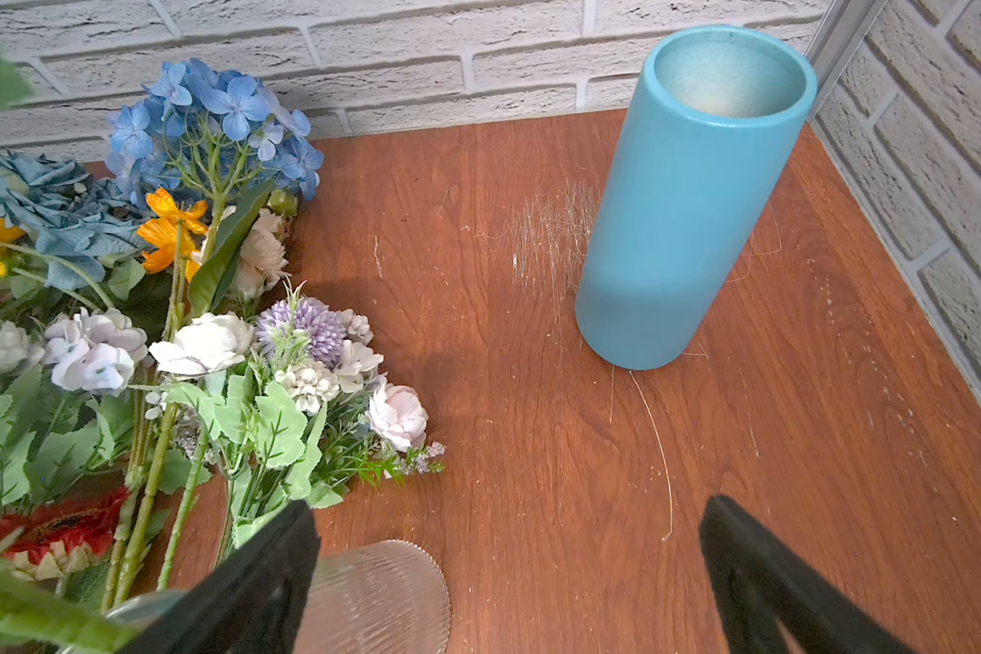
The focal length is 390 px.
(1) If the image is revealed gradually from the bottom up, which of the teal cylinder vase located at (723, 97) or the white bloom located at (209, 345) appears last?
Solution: the teal cylinder vase
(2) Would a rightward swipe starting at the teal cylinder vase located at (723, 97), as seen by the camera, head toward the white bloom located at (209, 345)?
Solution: no
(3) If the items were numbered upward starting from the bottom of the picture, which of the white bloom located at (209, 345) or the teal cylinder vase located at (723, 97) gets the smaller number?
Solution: the white bloom
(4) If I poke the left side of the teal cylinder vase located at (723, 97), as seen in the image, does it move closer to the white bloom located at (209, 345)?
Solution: no
